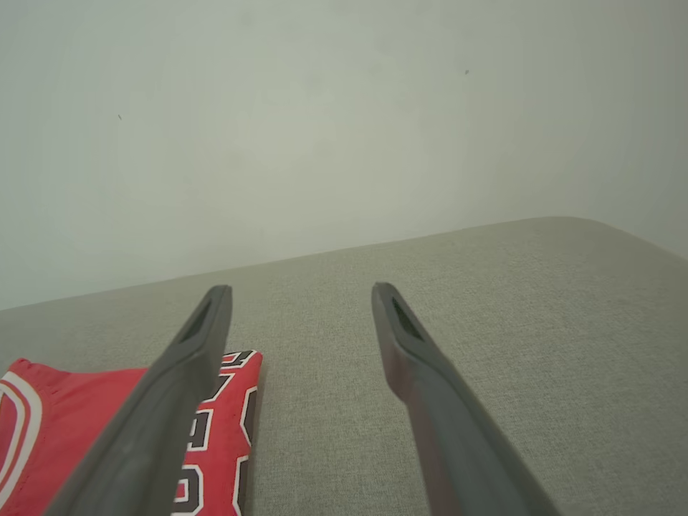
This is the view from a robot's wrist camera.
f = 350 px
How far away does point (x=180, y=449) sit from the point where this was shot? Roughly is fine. 3in
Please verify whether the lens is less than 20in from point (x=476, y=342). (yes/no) yes
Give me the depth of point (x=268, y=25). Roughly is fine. 21in
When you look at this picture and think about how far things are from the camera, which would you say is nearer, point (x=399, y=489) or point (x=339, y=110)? point (x=399, y=489)
